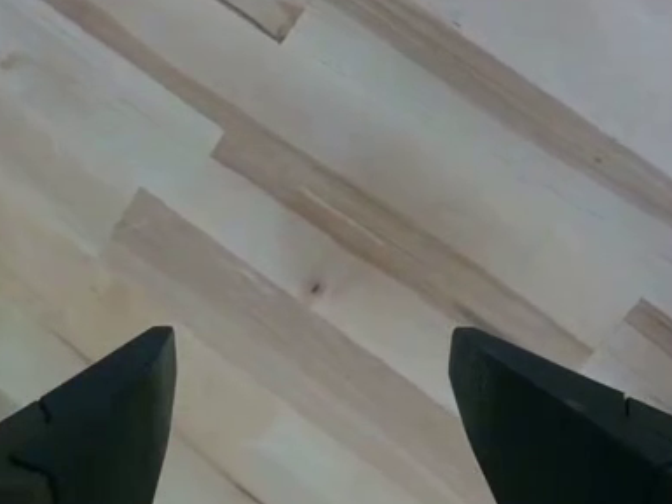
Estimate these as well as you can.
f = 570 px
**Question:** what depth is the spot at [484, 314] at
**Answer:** It's roughly 25.4 centimetres from the lens.

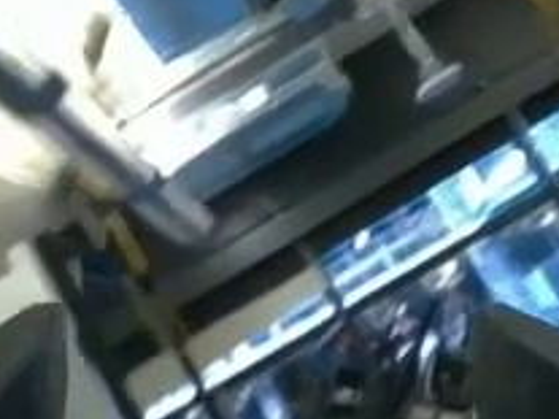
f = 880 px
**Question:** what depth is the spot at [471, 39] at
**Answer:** It's roughly 465.8 centimetres from the lens.

